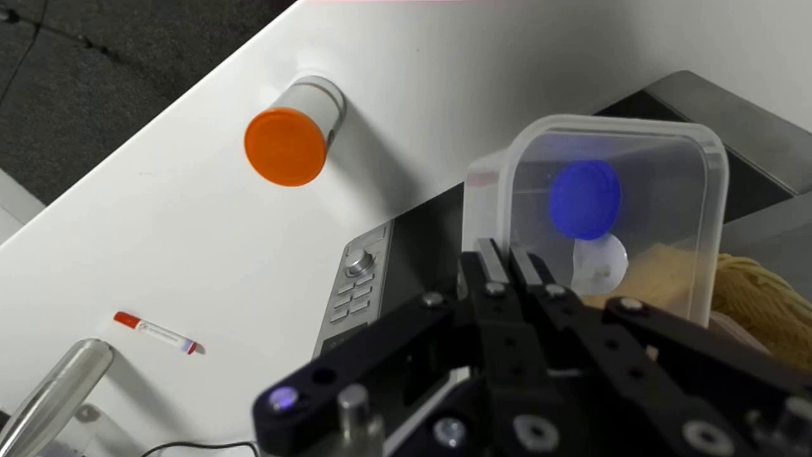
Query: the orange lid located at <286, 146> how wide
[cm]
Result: Something like 7.5 cm.
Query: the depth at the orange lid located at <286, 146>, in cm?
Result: Its depth is about 40.3 cm.
